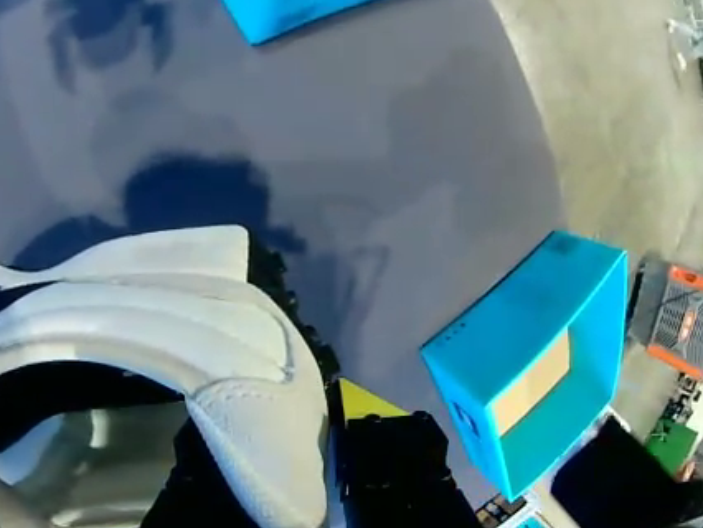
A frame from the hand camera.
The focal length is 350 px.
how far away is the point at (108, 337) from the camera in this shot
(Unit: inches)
2.6 inches.
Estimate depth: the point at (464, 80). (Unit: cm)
37.1 centimetres.
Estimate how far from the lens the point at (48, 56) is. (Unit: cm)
19.6 centimetres.
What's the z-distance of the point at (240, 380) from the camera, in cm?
6.9 centimetres.
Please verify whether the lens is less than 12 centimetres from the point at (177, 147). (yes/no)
No.
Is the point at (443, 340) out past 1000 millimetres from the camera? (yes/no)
No.
